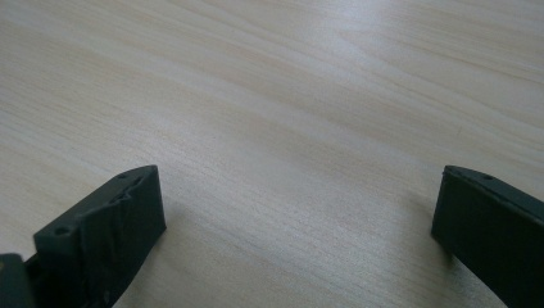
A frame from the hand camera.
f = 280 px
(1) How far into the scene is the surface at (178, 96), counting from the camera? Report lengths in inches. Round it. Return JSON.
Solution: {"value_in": 5}
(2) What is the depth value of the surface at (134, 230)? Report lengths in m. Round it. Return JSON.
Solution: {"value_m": 0.07}
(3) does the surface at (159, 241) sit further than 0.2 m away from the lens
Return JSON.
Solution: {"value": false}
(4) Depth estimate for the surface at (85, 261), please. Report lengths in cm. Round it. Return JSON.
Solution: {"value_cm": 5}
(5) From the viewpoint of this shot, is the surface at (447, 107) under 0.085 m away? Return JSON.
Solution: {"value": false}
